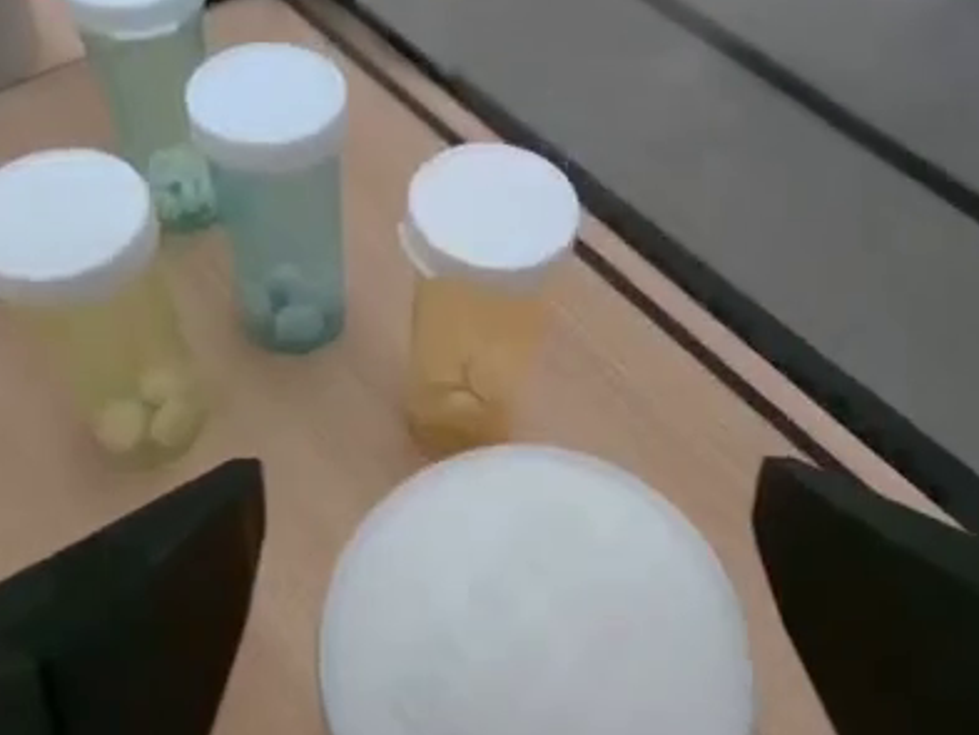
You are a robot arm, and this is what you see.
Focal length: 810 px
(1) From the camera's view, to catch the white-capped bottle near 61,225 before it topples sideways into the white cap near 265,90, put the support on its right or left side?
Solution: Right.
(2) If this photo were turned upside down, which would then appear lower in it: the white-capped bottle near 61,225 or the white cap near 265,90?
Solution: The white cap.
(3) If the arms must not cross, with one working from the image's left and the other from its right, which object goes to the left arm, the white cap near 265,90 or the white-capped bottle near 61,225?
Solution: The white-capped bottle.
